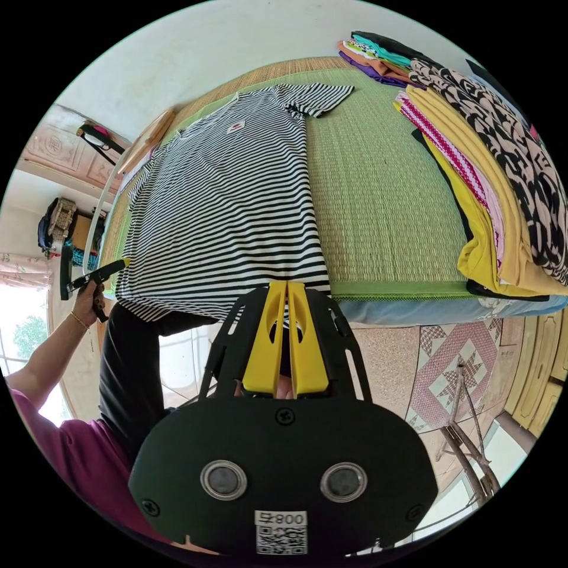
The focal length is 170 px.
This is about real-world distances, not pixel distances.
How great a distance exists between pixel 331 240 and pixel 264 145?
255 millimetres

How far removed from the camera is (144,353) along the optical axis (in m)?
0.35

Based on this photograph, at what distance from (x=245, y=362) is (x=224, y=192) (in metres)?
0.31

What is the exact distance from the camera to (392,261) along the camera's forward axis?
6.92 inches

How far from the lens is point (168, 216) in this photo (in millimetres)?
326

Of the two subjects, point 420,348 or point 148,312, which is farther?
point 420,348

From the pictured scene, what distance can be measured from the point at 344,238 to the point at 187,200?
1.149 ft

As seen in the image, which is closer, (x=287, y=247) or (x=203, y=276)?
(x=287, y=247)

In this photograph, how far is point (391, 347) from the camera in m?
0.67

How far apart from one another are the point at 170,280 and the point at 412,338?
3.111 ft

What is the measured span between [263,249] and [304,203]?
84 mm

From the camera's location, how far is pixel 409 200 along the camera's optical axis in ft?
0.57

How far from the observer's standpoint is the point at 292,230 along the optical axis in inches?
8.40

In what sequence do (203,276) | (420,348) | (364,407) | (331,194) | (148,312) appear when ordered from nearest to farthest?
(364,407), (331,194), (203,276), (148,312), (420,348)

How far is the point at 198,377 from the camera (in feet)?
3.54

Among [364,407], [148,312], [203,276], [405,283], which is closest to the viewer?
[364,407]

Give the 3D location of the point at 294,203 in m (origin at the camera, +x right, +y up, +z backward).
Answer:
(0.012, 0.121, -0.217)

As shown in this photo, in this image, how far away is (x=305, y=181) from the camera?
0.694 ft

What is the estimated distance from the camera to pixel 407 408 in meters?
0.60

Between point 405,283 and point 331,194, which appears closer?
point 405,283

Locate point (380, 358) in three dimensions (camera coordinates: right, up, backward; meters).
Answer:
(0.450, -0.333, -0.681)

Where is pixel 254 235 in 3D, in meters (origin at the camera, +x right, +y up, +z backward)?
(-0.047, 0.077, -0.229)

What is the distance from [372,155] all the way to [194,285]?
37.4cm
